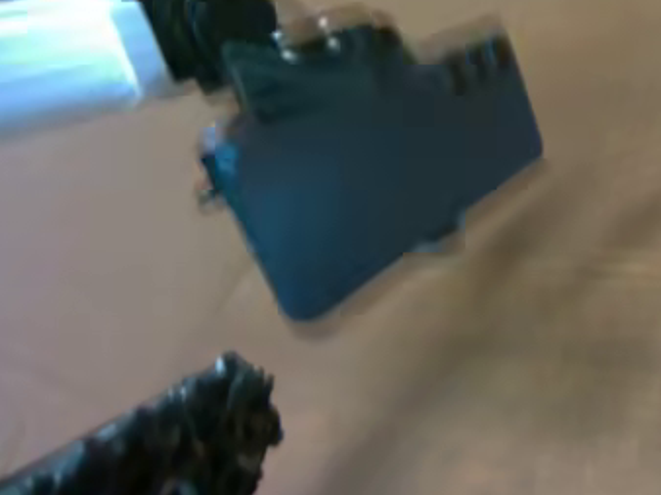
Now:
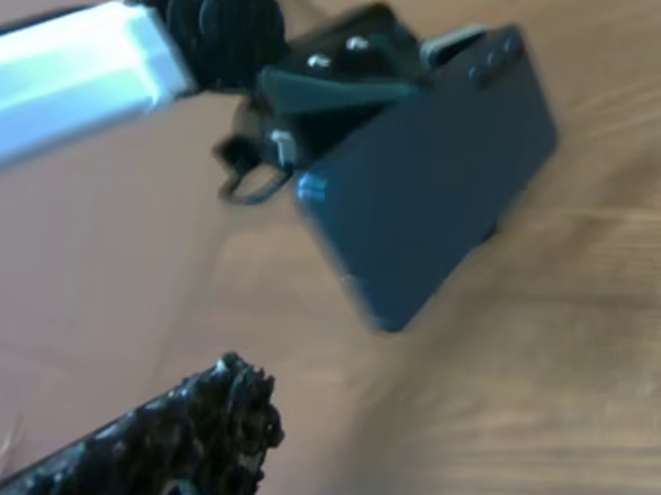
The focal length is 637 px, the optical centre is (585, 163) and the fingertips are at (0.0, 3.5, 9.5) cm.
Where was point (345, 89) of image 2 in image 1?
[301, 65]
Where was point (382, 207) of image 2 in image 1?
[315, 187]
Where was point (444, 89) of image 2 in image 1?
[412, 83]
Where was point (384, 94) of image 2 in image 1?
[342, 78]
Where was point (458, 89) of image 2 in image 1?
[429, 87]
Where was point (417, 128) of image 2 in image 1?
[370, 113]
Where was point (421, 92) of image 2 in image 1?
[382, 80]
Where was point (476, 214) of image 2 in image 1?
[433, 216]
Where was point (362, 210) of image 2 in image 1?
[289, 186]
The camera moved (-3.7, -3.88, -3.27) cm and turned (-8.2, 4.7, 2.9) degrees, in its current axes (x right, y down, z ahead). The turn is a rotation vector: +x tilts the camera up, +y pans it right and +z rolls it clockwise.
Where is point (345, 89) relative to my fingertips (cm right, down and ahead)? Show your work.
In image 1: (301, 65)
Lens distortion: small
Corrected for the turn = (301, 65) rotated by (8.2, -4.7, -2.9) degrees = (218, -20)
Disparity in x = 218 - 345 = -127 px
Pixels from centre = 218 - 585 = -367 px
Depth = (focal length · move right - pixels from centre · move ahead) / disparity = (637 · (-3.7) - (-367) · (-3.27)) / (-127) = (-2356.9 - 1200.09) / (-127) = -3556.99 / (-127) = 28.0 cm
Right of the camera = (x - centre x) · depth / focal length = (345 - 585) · 28.0 / 637 = -10.5 cm
Down from the camera = (y - centre y) · depth / focal length = (89 - 163) · 28.0 / 637 = -3.3 cm
From the fingertips = (right, down, depth) - fingertips = (-10.5, -3.3, 28.0) - (0.0, 3.5, 9.5) = (-10.5, -6.8, 18.5) cm
Would the fingertips close on that exact spot? no
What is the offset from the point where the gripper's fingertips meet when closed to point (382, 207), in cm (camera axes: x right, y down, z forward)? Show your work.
In image 1: (315, 187)
Lens distortion: small
Corrected for the turn = (315, 187) rotated by (8.2, -4.7, -2.9) degrees = (249, 110)
Disparity in x = 249 - 382 = -133 px
Pixels from centre = 249 - 585 = -336 px
Depth = (focal length · move right - pixels from centre · move ahead) / disparity = (637 · (-3.7) - (-336) · (-3.27)) / (-133) = (-2356.9 - 1098.72) / (-133) = -3455.62 / (-133) = 26.0 cm
Right of the camera = (x - centre x) · depth / focal length = (382 - 585) · 26.0 / 637 = -8.3 cm
Down from the camera = (y - centre y) · depth / focal length = (207 - 163) · 26.0 / 637 = 1.8 cm
From the fingertips = (right, down, depth) - fingertips = (-8.3, 1.8, 26.0) - (0.0, 3.5, 9.5) = (-8.3, -1.7, 16.5) cm
Would the fingertips close on that exact spot? no
